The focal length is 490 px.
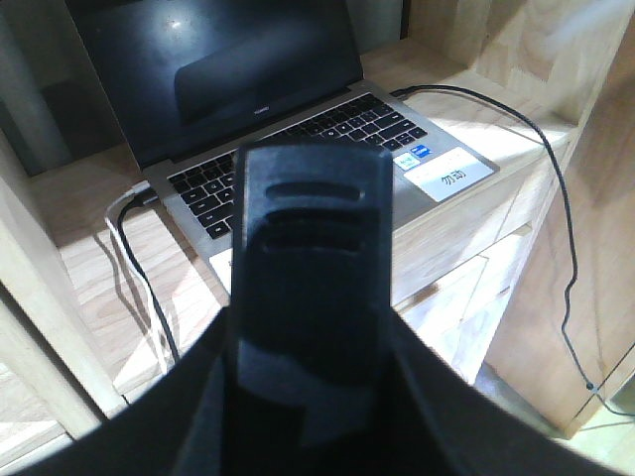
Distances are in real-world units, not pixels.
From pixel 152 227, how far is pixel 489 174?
331 mm

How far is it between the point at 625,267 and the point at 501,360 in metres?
0.466

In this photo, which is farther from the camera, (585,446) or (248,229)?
(585,446)

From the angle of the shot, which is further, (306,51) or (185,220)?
(306,51)

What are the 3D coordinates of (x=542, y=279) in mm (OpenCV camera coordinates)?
(418, 109, 861)

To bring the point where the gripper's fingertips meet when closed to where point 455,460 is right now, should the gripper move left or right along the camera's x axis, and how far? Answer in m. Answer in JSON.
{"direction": "right", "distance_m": 0.018}

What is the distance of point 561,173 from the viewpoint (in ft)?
1.974

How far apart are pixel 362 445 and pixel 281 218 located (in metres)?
0.039

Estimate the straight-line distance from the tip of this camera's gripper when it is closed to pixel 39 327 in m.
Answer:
0.224

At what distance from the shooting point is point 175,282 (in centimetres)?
41.6

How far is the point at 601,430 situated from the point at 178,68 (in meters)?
1.171

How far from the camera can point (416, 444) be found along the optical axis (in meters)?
0.066

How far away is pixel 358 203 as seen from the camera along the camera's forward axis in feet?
0.293

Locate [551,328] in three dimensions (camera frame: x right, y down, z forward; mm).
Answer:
(460, 208, 915)

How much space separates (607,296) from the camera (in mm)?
766

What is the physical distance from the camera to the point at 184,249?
0.441 m

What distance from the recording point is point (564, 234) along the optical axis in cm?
76.7

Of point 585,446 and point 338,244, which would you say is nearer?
point 338,244

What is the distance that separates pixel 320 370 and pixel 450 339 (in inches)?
28.89

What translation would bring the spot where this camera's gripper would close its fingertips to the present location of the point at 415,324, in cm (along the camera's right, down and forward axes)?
(13.9, 10.5, 49.3)

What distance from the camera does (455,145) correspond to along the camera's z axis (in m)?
0.513

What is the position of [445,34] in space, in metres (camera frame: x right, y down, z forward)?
(0.190, -0.246, 0.656)

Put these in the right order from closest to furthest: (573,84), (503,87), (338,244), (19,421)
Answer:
(338,244)
(19,421)
(573,84)
(503,87)

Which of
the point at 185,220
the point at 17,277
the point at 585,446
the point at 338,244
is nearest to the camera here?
the point at 338,244

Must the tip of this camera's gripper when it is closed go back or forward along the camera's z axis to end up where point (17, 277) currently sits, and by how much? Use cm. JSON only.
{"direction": "forward", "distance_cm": 13.4}

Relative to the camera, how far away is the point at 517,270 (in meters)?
0.740

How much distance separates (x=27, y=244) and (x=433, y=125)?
1.362ft
